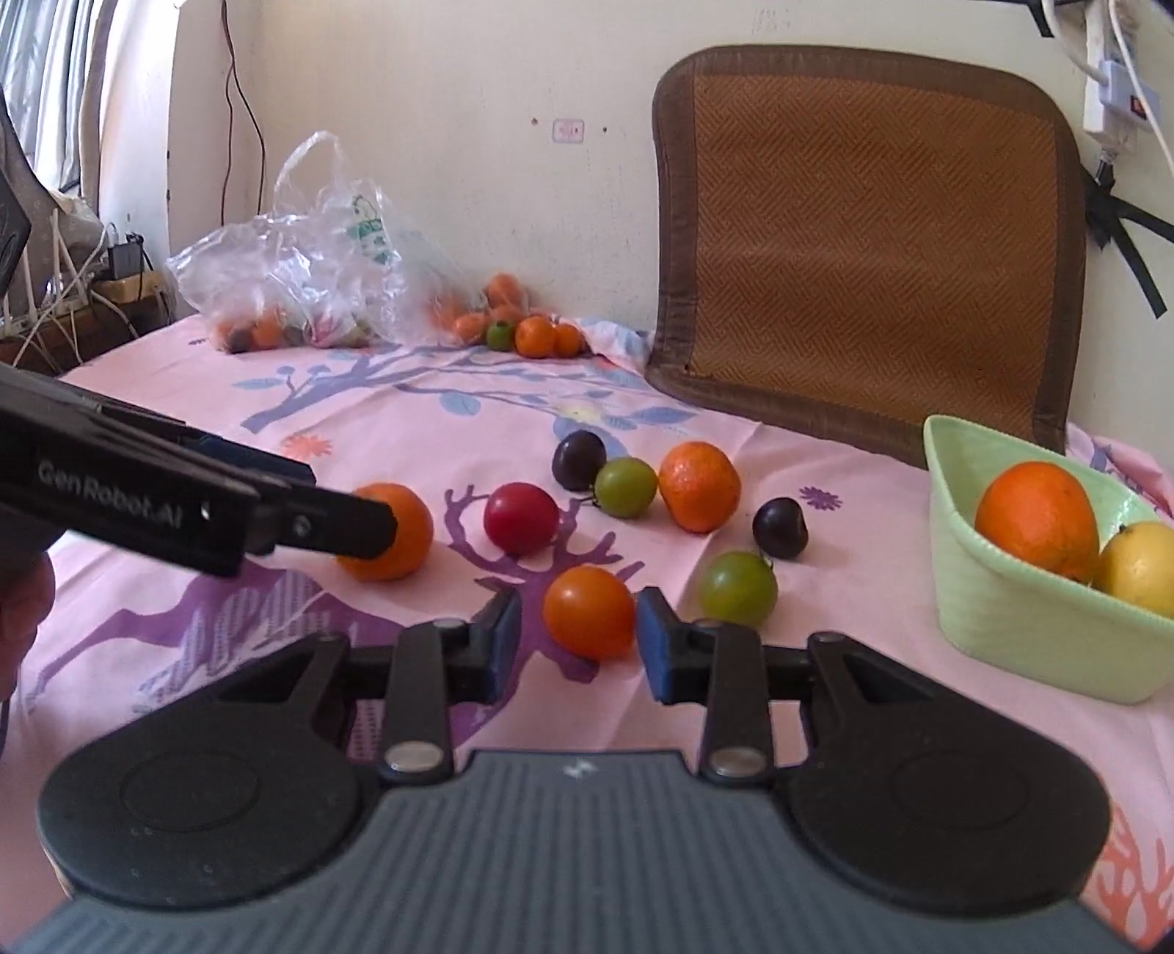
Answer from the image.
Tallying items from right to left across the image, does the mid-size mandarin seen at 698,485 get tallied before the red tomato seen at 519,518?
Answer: yes
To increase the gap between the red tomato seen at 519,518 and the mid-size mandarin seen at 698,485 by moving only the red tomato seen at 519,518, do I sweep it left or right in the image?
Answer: left
